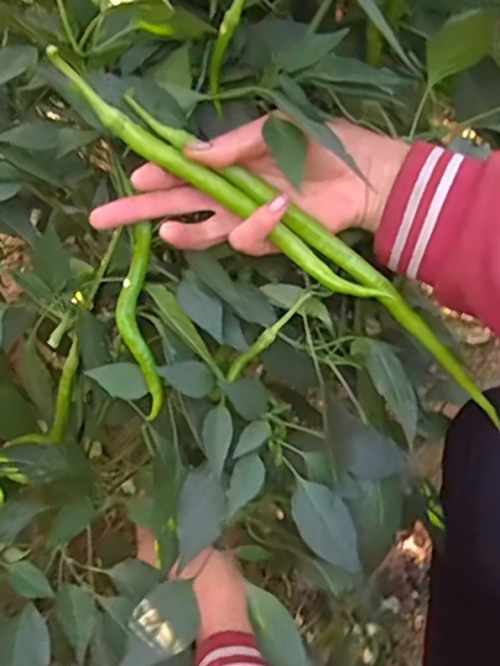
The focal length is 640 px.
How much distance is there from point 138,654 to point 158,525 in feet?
0.25

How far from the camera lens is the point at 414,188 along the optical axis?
1.290 feet

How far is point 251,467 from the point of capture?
40.3cm

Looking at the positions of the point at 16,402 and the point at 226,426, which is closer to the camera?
the point at 226,426

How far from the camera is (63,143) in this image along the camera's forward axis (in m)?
0.38

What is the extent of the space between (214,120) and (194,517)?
253mm

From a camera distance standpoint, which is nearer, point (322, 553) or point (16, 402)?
point (322, 553)

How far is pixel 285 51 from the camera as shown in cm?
38.9

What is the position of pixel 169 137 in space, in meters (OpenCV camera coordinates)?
(-0.049, -0.119, 0.383)

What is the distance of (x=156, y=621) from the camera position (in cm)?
38.2

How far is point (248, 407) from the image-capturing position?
380 millimetres

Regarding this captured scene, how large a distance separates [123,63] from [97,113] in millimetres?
55

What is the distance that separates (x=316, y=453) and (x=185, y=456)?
0.09m

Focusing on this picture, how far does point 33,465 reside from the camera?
0.44 meters

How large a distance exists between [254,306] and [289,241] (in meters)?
0.05

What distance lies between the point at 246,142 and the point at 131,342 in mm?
145

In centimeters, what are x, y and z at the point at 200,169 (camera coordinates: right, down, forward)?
(-2.9, -9.8, 38.0)

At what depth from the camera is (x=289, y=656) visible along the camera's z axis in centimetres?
39.7

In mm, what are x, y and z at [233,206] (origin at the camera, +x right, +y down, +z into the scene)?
(-10, -78, 394)

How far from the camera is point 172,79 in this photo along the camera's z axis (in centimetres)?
39.2

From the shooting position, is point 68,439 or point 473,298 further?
point 68,439
